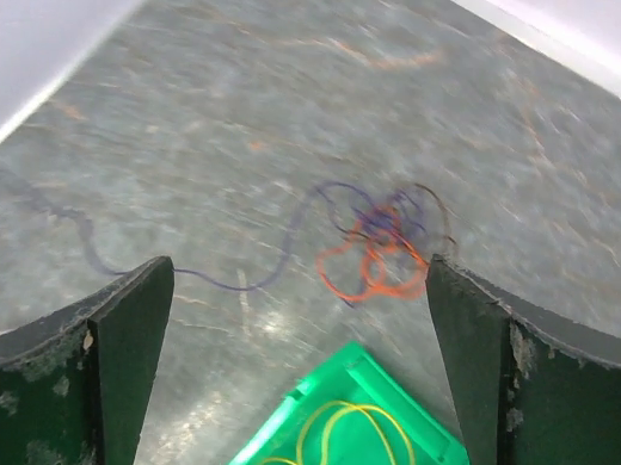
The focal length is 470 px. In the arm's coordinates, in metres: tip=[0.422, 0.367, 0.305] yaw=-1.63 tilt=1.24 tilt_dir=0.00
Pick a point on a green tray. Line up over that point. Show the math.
Green tray: pixel (350, 376)
Where the gripper would land: (352, 338)
Error right in the picture: about -0.003 m
Error up in the picture: about -0.030 m
Picture right, in the arm's axes = (cos(yaw), sin(yaw)) = (cos(-1.63), sin(-1.63)) = (-0.059, -0.998)
Picture up, in the arm's axes = (-sin(yaw), cos(yaw)) = (0.998, -0.059)
Move = error right * picture right + error up * picture up = -0.003 * (-0.059, -0.998) + (-0.030) * (0.998, -0.059) = (-0.030, 0.005) m
New position = tip + move = (0.422, 0.367) + (-0.030, 0.005) = (0.392, 0.372) m
Length of the move = sqrt((-0.030)^2 + 0.005^2) = 0.030 m
Lined up to begin with (within 0.02 m)? 0.030 >= 0.02, so no
